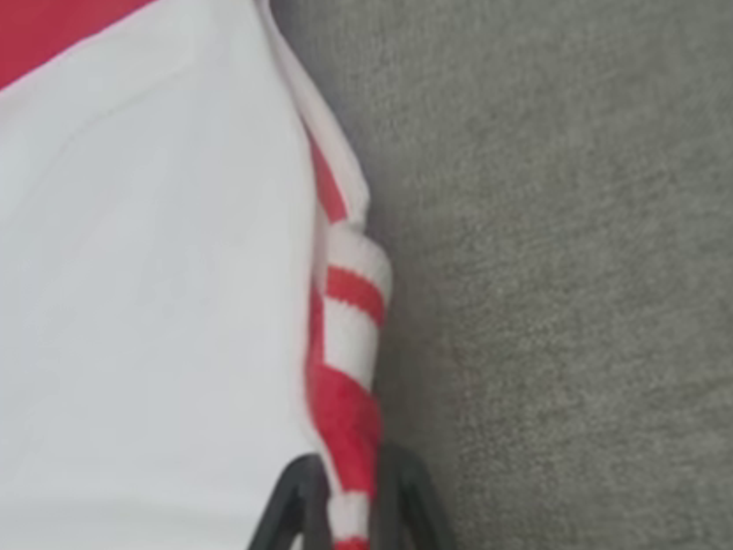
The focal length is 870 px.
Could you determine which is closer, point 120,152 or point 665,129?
point 665,129

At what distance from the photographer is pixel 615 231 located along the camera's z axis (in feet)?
0.412

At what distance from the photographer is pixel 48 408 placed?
146 mm

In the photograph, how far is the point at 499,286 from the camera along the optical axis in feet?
0.426

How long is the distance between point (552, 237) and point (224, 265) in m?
0.051

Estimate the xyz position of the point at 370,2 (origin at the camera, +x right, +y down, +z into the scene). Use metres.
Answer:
(0.001, -0.050, 0.170)

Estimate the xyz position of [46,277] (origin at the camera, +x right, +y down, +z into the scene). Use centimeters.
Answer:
(-5.9, 0.1, 16.2)

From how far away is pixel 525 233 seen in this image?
0.132 metres

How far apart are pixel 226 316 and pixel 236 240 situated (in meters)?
0.013

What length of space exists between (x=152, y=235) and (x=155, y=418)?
3.5 centimetres

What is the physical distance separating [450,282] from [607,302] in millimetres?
24

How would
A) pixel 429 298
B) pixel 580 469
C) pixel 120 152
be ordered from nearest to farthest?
pixel 580 469 → pixel 429 298 → pixel 120 152

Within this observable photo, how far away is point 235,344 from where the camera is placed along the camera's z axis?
133 millimetres

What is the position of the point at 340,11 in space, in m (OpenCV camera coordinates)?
(-0.005, -0.049, 0.172)

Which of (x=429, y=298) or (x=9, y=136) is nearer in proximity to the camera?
(x=429, y=298)

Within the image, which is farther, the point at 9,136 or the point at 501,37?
the point at 9,136

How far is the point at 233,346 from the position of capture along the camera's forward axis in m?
0.133

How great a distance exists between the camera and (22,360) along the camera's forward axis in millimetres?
154

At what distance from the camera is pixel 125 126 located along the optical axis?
0.557ft

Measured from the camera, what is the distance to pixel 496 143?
142 mm

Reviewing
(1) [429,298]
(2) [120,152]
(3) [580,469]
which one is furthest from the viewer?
(2) [120,152]

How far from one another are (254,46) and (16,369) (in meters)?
0.071

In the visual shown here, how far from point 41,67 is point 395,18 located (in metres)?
0.080
